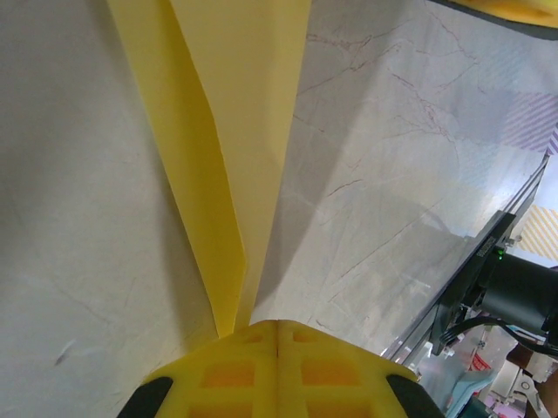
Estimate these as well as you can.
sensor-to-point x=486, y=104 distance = 8 inches.
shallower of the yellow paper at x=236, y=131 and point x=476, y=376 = The yellow paper at x=236, y=131.
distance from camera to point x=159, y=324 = 3 inches.
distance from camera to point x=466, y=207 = 9 inches.
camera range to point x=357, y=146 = 4 inches.
